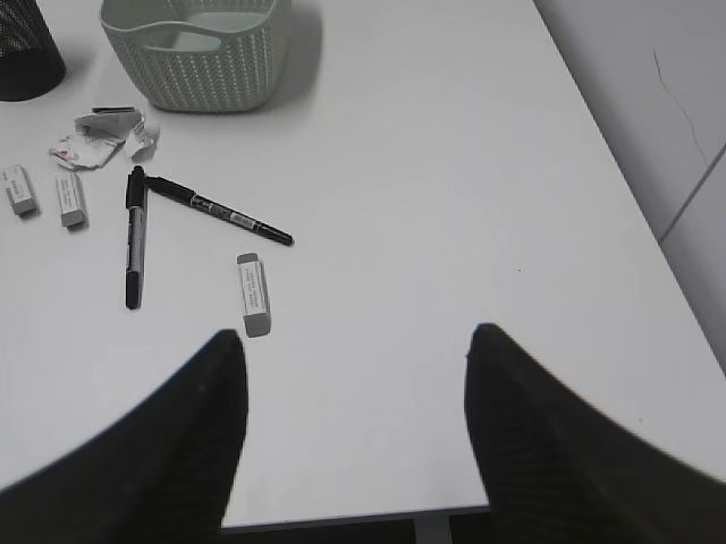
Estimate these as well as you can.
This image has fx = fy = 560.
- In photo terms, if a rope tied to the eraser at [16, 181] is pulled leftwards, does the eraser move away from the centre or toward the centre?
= away from the centre
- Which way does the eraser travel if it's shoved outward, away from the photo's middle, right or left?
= left
